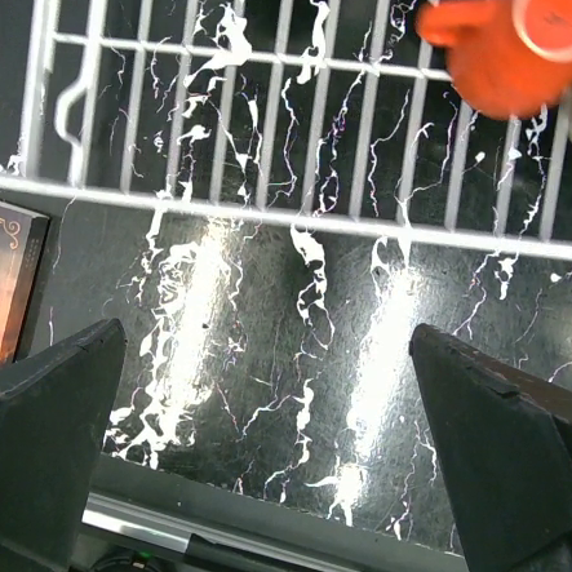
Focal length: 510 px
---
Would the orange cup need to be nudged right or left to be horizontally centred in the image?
Left.
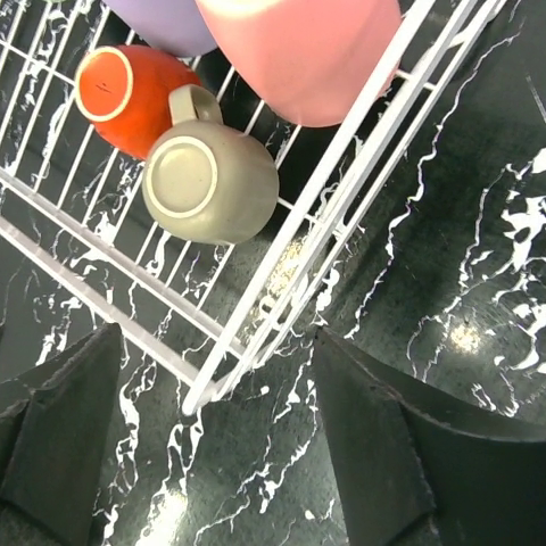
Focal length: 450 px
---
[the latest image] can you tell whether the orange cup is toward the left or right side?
Left.
